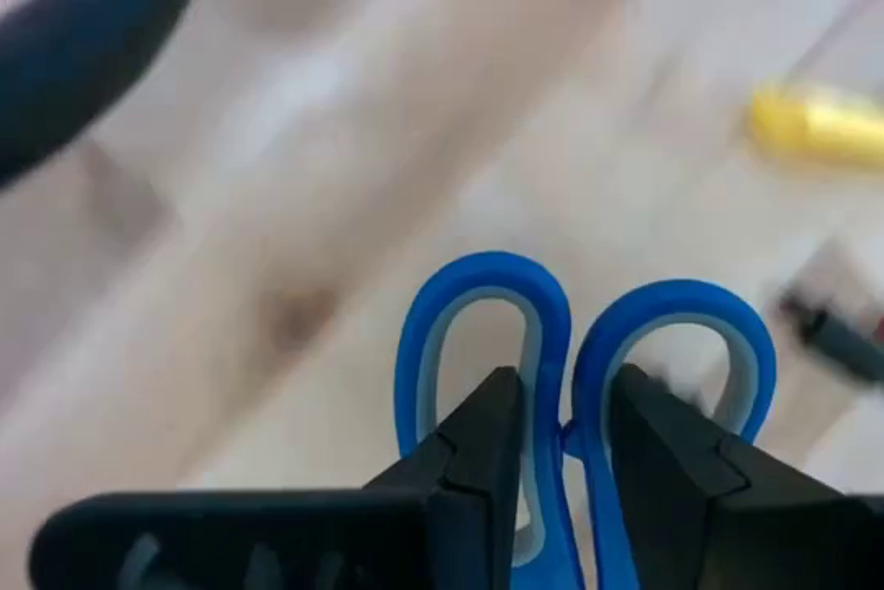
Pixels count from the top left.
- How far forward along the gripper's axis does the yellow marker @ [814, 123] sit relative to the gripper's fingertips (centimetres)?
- roughly 5 centimetres
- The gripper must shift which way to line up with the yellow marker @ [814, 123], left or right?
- right
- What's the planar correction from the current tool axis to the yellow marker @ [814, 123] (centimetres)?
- 7 centimetres to the right and 5 centimetres up
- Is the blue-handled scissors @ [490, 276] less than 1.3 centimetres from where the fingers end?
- nope
